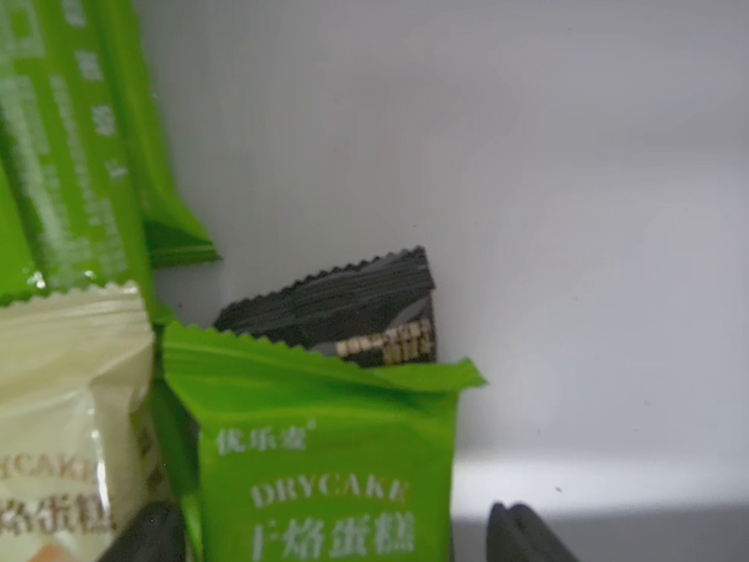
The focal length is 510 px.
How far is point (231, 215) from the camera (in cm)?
10.6
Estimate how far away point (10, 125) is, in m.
0.075
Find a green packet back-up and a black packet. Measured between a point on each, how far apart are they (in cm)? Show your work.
Green packet back-up: at (321, 447), depth ≈ 8.0 cm
Black packet: at (357, 311), depth ≈ 10.0 cm
Offset in the image plane ≈ 1.8 cm
Depth offset = 10.0 − 8.0 = 2.0 cm
Total distance = √(offset in the image plane² + depth offset²) = √(1.8² + 2.0²) = 2.7 cm
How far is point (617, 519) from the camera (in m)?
0.118
